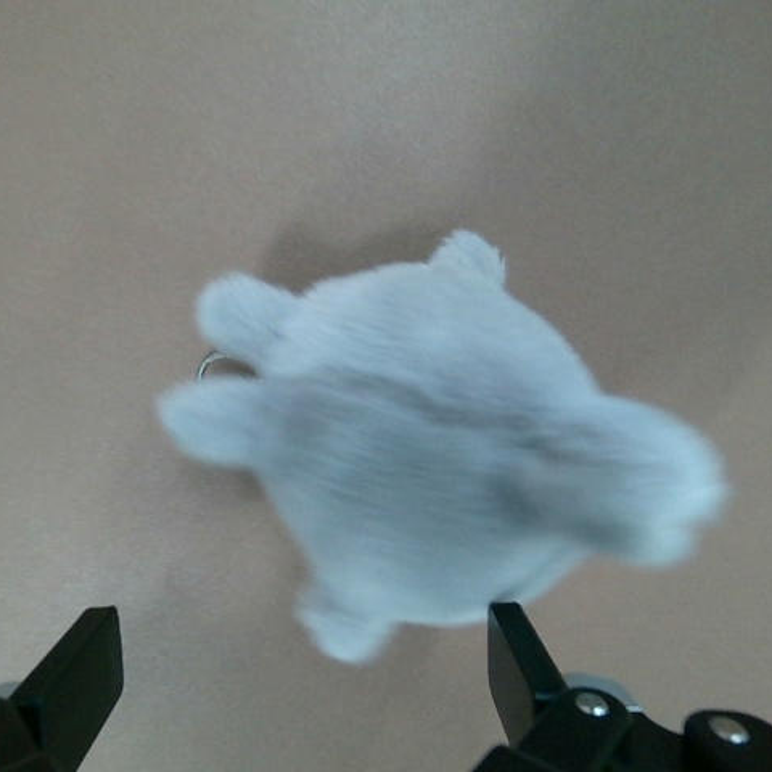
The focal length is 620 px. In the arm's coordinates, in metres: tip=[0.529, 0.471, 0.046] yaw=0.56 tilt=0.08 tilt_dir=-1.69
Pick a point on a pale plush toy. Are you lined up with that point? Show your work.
Pale plush toy: pixel (444, 459)
Spot straight below the gripper: (311, 582)
Gap right in the image ≈ 0.036 m
Gap up in the image ≈ 0.041 m
Image right, in the arm's axes = (cos(yaw), sin(yaw)) = (cos(0.56), sin(0.56)) = (0.847, 0.531)
Image up, in the arm's axes = (-sin(yaw), cos(yaw)) = (-0.531, 0.847)
Move = gap right × image right + gap up × image up = 0.036 × (0.847, 0.531) + 0.041 × (-0.531, 0.847) = (0.009, 0.054) m
Target = tip + move = (0.529, 0.471) + (0.009, 0.054) = (0.538, 0.525) m
Length of the move = √(0.009² + 0.054²) = 0.055 m
Lined up (within 0.02 m)? 0.055 ≥ 0.02, so no
